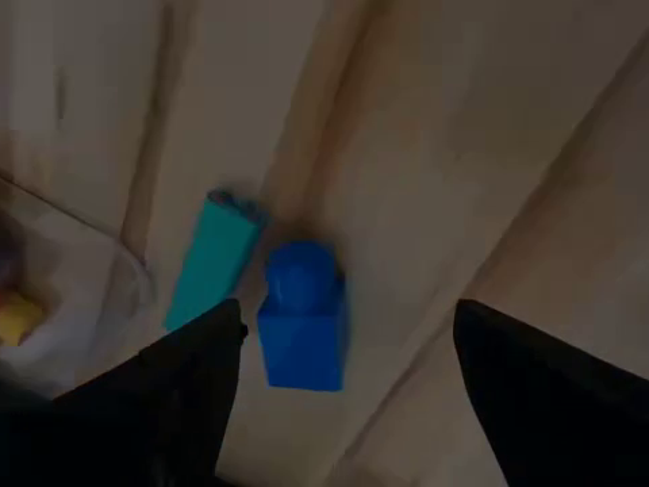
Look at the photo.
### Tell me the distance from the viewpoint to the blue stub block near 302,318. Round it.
17 centimetres

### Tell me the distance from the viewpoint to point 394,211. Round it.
17 centimetres

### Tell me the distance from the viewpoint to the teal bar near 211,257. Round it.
18 centimetres

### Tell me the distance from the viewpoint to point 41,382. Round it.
27 centimetres

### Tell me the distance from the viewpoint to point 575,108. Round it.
15 centimetres

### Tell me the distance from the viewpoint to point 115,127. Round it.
18 centimetres

